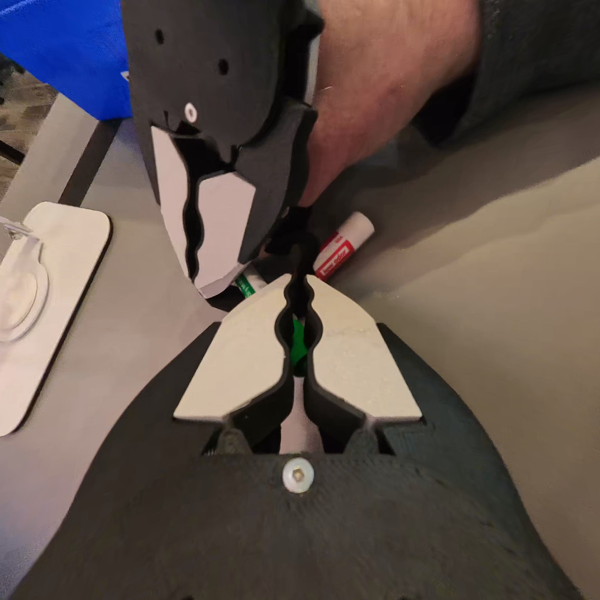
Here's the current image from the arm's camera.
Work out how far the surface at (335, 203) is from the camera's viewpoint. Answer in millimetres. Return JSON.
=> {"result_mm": 178}
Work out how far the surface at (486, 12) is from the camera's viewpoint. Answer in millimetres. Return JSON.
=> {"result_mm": 98}
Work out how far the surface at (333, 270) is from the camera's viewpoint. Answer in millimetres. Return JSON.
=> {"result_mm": 158}
